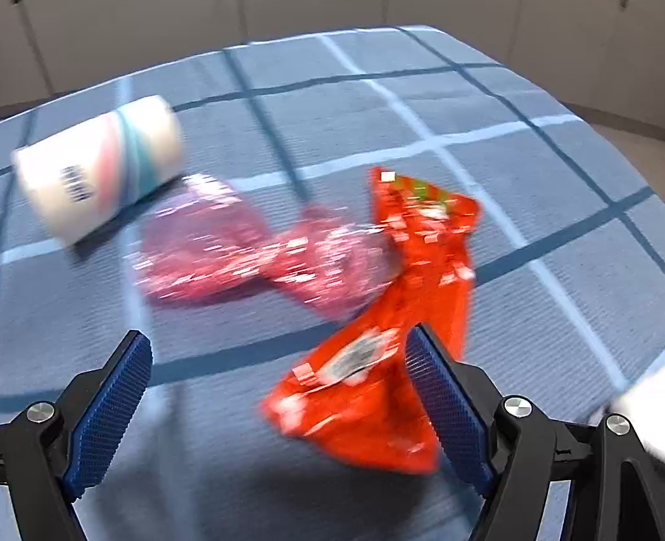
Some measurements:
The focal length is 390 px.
Along the viewing axis, the surface at <284, 97> lies beyond the red wrapper seen at <381, 321> by 12 centimetres.
From where the picture was taken, the paper cup seen at <99, 165> is about 17 centimetres away.
The paper cup seen at <99, 165> and the surface at <368, 351> are 16 centimetres apart.
The picture puts the surface at <66, 371> at a depth of 15 centimetres.
Relative to the camera, the surface at <149, 221> sits at a depth of 21 centimetres.
